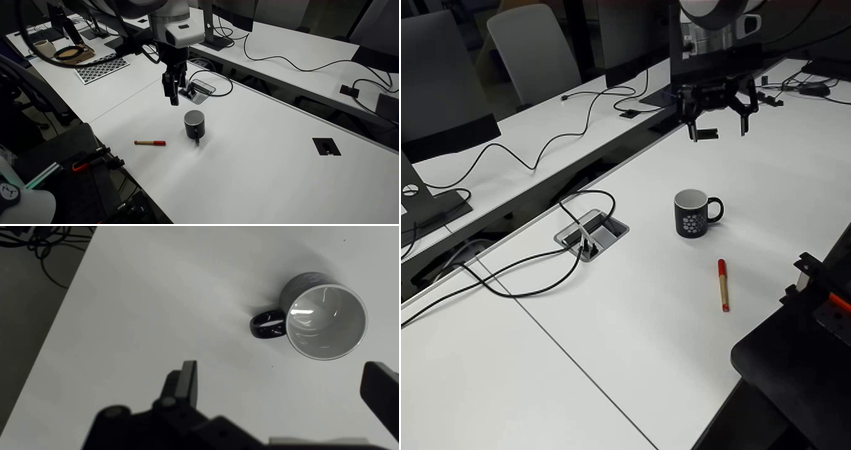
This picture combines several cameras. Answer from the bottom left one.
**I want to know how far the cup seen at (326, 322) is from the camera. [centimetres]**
about 40.2 centimetres

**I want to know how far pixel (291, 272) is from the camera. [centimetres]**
about 39.3 centimetres

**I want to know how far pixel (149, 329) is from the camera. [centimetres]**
about 46.1 centimetres

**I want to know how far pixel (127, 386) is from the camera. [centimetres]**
about 50.3 centimetres

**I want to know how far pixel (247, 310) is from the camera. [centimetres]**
about 42.2 centimetres

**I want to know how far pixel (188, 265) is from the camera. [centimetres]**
about 41.8 centimetres

